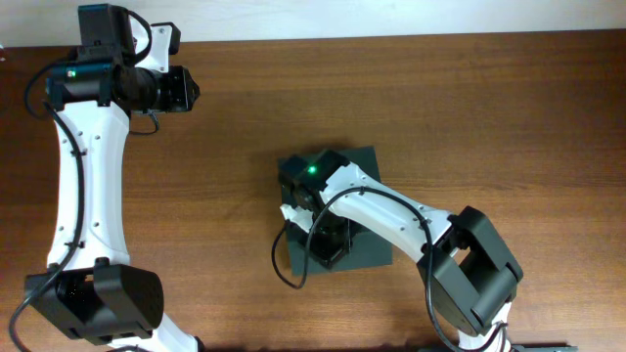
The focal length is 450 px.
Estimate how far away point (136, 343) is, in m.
0.53
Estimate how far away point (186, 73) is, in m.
0.65
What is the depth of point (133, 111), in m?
0.68
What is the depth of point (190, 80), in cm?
70.7
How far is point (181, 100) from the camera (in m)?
0.66
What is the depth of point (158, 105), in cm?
64.2
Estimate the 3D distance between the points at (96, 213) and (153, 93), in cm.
22.9
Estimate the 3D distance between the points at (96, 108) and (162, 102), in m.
0.17
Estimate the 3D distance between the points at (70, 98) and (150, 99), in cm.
14.1
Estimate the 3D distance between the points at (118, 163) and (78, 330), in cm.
18.0
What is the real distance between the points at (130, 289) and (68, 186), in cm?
12.3
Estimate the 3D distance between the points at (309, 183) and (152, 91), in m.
0.25
